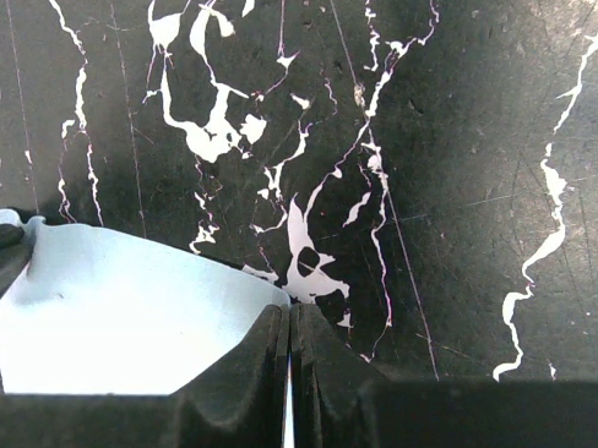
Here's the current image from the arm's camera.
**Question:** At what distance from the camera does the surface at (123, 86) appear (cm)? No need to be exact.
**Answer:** The z-distance from the camera to the surface at (123, 86) is 14 cm.

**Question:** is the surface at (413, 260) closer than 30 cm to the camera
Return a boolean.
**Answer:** true

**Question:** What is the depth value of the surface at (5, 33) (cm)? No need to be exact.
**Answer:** In this image, the depth of the surface at (5, 33) is roughly 14 cm.

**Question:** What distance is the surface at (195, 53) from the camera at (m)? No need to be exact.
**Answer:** The depth of the surface at (195, 53) is 0.13 m.

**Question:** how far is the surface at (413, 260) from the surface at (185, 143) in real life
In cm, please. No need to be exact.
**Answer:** The surface at (413, 260) lies at a distance from the surface at (185, 143) of about 7 cm.

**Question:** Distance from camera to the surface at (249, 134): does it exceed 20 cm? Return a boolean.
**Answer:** false

